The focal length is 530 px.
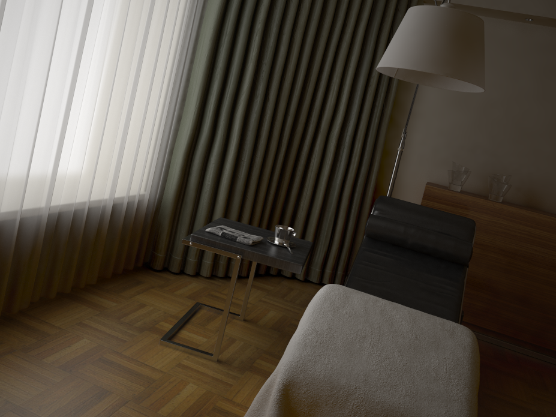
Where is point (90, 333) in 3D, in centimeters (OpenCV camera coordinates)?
(-83, 55, 240)

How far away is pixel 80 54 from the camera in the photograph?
2.22m

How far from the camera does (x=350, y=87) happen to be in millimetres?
3619

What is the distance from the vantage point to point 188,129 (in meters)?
3.19

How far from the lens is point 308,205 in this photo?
3.76 meters

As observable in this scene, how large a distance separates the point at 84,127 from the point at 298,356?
1421 millimetres

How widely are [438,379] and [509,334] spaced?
203 cm

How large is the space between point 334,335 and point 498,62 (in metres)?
2.78

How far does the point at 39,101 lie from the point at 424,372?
173cm

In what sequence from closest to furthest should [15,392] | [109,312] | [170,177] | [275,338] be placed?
[15,392] < [109,312] < [275,338] < [170,177]

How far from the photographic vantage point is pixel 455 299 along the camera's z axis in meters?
2.72

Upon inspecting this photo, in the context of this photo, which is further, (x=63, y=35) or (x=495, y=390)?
(x=495, y=390)

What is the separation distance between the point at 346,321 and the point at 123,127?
1510mm

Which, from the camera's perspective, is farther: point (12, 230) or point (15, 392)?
point (12, 230)

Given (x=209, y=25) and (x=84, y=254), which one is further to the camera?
(x=209, y=25)

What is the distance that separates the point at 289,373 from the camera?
5.74 ft

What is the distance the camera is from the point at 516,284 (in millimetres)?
3478

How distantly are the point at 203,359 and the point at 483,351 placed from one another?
6.13 feet

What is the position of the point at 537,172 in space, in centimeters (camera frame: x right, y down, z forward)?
(184, -26, 377)

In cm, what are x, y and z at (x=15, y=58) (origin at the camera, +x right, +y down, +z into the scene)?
(-99, -56, 194)

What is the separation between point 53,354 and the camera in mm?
2160

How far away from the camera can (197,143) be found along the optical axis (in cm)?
326

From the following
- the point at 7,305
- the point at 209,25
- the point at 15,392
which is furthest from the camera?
the point at 209,25
